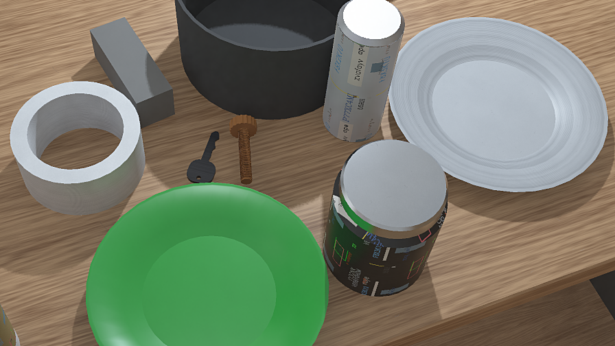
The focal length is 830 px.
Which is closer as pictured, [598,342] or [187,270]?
[187,270]

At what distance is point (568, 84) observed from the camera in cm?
78.2

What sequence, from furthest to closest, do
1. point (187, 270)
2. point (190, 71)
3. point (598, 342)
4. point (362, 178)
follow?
point (598, 342)
point (190, 71)
point (187, 270)
point (362, 178)

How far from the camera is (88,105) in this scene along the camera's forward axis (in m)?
0.699

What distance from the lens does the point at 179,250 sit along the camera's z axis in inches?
26.06

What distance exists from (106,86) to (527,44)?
0.402 meters

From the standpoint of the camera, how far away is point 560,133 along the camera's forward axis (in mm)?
755

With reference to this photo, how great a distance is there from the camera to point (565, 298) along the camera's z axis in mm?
1543

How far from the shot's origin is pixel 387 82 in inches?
26.70

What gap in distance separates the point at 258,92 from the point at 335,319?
0.677 ft

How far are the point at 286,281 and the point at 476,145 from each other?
221 mm

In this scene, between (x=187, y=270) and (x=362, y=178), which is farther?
(x=187, y=270)

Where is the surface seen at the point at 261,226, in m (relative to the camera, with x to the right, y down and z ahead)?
(-0.037, 0.043, 0.671)

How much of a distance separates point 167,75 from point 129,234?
179 millimetres

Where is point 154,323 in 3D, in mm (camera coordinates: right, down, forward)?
(-116, 114, 627)

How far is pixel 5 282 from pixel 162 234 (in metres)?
0.125

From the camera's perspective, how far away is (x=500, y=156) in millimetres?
739

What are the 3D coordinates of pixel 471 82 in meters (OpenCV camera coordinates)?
(0.156, -0.086, 0.784)

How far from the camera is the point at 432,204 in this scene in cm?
58.3

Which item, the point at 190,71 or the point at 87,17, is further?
the point at 87,17

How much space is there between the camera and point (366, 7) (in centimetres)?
64.6

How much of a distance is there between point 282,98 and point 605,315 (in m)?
1.045

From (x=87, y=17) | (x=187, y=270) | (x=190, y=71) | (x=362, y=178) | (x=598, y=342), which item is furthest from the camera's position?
(x=598, y=342)
